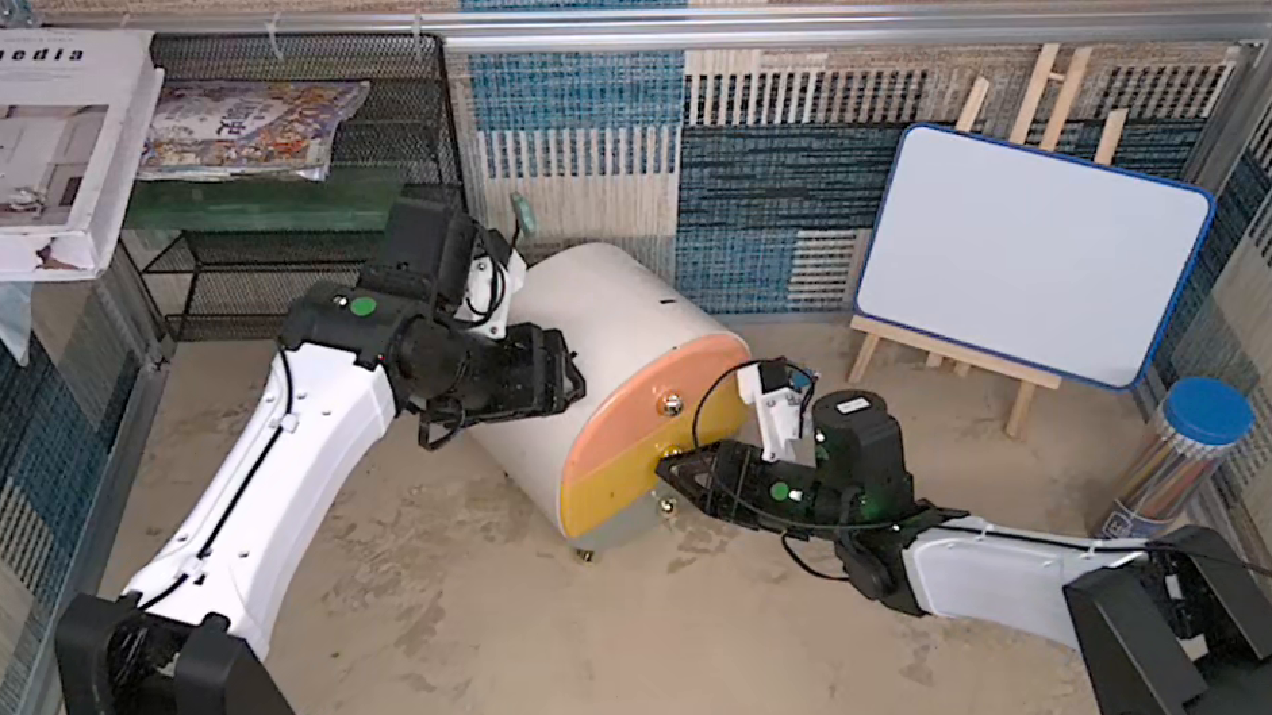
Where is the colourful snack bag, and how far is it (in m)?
(202, 126), 0.860 m
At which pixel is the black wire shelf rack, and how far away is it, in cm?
(207, 257), 117.0 cm
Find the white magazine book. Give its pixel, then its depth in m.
(4, 154), 0.762 m
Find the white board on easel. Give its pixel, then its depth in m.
(1072, 269), 0.989 m
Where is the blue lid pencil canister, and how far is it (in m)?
(1203, 418), 0.876 m
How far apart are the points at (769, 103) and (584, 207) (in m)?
0.23
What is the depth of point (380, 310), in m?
0.61
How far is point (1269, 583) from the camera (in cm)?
103.9
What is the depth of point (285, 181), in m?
0.83
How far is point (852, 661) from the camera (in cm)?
95.9
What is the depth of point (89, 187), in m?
0.74
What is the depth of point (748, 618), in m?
0.99
